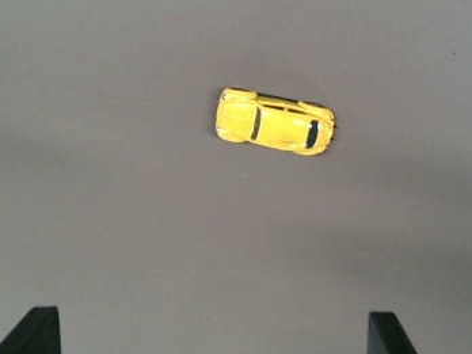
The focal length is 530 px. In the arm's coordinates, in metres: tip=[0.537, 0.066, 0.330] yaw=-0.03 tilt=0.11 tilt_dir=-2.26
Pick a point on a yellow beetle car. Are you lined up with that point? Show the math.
Yellow beetle car: at (278, 122)
Spot straight below the gripper: (260, 130)
Offset right in the image ≈ 0.016 m
Offset up in the image ≈ 0.007 m
Image right, in the arm's axes = (cos(yaw), sin(yaw)) = (cos(-0.03), sin(-0.03)) = (1.000, -0.030)
Image up, in the arm's axes = (-sin(yaw), cos(yaw)) = (0.030, 1.000)
Move = offset right × image right + offset up × image up = 0.016 × (1.000, -0.030) + 0.007 × (0.030, 1.000) = (0.016, 0.007) m
New position = tip + move = (0.537, 0.066) + (0.016, 0.007) = (0.553, 0.073) m
Distance to move = √(0.016² + 0.007²) = 0.017 m
Lined up (within 0.02 m)? 0.017 < 0.02, so yes
